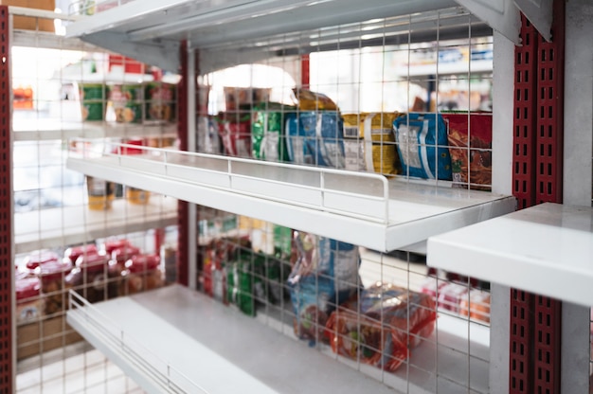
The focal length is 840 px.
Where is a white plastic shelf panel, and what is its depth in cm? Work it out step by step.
Location: (297, 193)
Opposite edges: (66, 163), (513, 208)
Size in the image = √((513 − 66)² + (208 − 163)²) = 449 px
Actual size ≈ 90.4 cm
Distance from the camera = focal length × actual size / size in the image = 840 × 90.4 / 449 = 169.1 cm
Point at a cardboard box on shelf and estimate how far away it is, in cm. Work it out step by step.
Location: (44, 336)
Opposite edges: (16, 344), (73, 330)
Size in the image = √((73 − 16)² + (344 − 330)²) = 59 px
Actual size ≈ 16.8 cm
Distance from the camera = focal length × actual size / size in the image = 840 × 16.8 / 59 = 239.2 cm
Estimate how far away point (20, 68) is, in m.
2.313
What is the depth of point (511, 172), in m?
1.716
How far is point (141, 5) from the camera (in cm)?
186.2
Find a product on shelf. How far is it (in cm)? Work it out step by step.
Location: (320, 281)
Opposite edges: (308, 339), (330, 239)
Size in the image = √((330 − 308)² + (339 − 239)²) = 102 px
Actual size ≈ 26.2 cm
Distance from the camera = focal length × actual size / size in the image = 840 × 26.2 / 102 = 215.8 cm
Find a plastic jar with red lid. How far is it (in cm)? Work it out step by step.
Location: (50, 278)
Opposite edges: (43, 250), (59, 312)
Size in the image = √((59 − 43)² + (312 − 250)²) = 64 px
Actual size ≈ 18.5 cm
Distance from the camera = focal length × actual size / size in the image = 840 × 18.5 / 64 = 242.8 cm
